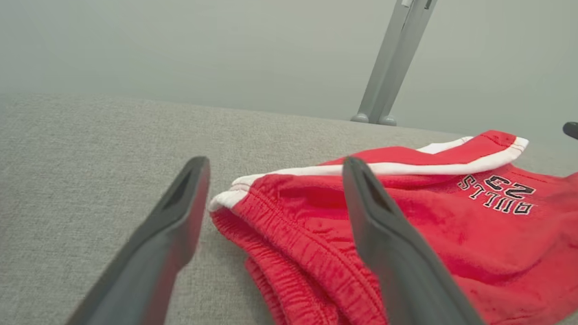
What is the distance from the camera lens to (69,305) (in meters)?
0.16

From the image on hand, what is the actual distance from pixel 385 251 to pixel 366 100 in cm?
67.9

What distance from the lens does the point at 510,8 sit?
65.0 cm

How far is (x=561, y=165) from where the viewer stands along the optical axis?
1.394 ft

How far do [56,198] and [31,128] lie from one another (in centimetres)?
10.6

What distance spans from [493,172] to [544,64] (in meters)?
0.59

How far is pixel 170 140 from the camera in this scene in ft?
0.96

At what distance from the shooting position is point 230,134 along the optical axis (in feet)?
1.06

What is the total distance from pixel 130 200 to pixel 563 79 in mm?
920

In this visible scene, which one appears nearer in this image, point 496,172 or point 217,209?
point 217,209

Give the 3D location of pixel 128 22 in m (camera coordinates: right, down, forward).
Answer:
(-0.281, -0.245, 0.553)

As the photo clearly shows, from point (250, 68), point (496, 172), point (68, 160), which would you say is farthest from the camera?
point (250, 68)

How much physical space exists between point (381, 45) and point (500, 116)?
361 mm

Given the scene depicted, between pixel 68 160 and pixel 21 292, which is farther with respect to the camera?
pixel 68 160

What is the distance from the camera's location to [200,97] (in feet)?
2.16

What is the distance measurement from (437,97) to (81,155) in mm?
706

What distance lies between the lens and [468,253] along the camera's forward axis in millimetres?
205

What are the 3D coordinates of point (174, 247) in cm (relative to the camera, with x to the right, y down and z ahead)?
(-2.6, 2.0, 7.6)

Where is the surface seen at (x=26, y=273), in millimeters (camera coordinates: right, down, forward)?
(-142, 60, 169)

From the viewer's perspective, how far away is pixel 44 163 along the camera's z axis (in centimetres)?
23.7

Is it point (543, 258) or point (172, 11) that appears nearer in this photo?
point (543, 258)

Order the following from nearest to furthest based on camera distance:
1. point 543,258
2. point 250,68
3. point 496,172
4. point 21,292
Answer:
1. point 21,292
2. point 543,258
3. point 496,172
4. point 250,68

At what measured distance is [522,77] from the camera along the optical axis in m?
0.75
